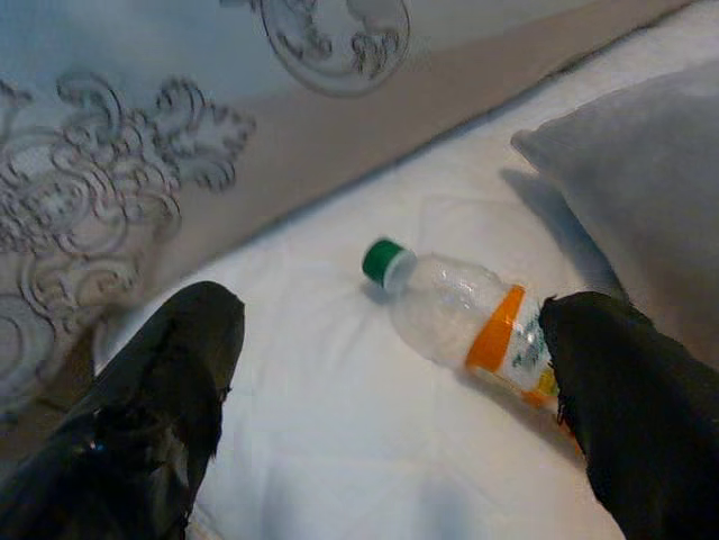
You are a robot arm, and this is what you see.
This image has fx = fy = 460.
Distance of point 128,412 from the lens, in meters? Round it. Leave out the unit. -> 0.06
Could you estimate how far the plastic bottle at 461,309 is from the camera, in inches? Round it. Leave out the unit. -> 11
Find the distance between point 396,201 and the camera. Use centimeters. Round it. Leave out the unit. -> 38
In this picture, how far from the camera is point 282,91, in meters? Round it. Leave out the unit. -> 0.29
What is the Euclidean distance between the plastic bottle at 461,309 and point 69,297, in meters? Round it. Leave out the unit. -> 0.23
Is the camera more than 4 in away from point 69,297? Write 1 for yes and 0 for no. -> 1
